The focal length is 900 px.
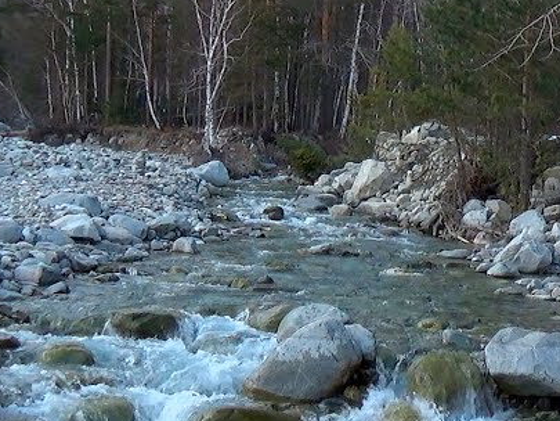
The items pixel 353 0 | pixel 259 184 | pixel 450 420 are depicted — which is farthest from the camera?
pixel 353 0

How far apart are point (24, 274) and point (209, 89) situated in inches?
635

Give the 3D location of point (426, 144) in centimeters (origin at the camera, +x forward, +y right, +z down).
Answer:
(2022, 333, -149)

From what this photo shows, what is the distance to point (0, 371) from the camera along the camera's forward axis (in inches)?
332

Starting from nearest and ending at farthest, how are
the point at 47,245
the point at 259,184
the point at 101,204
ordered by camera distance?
the point at 47,245, the point at 101,204, the point at 259,184

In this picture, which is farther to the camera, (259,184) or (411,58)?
(259,184)

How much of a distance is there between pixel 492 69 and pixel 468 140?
203 cm

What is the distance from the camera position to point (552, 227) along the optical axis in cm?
1416

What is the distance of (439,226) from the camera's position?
16.5 m

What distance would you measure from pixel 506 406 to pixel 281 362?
203cm

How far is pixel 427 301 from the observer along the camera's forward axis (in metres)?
11.1

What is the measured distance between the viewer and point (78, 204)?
15987mm

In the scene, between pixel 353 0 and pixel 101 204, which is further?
pixel 353 0

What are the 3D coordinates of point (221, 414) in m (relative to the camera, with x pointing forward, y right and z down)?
(7.35, -0.43, 1.59)

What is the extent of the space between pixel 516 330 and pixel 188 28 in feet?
87.4

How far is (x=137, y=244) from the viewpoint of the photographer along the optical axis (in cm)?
1450

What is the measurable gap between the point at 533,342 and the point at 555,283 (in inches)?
146

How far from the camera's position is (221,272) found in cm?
1274

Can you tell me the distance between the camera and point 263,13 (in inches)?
1175

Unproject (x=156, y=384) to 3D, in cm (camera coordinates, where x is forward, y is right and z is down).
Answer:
(844, -106, 153)

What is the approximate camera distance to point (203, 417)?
736 cm

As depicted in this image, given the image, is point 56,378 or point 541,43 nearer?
point 56,378

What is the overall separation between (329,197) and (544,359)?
1370 centimetres
